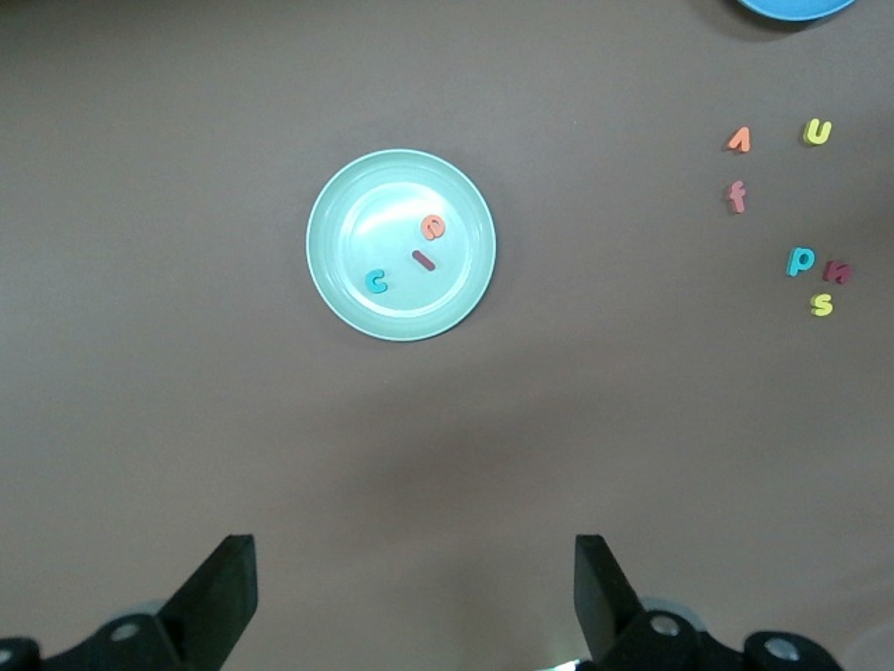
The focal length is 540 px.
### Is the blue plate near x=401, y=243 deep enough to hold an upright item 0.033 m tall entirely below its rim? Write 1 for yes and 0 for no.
0

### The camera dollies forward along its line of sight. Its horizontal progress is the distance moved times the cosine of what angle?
82°

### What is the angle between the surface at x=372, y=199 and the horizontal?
5°

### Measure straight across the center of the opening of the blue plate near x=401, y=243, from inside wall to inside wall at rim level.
0.186 m

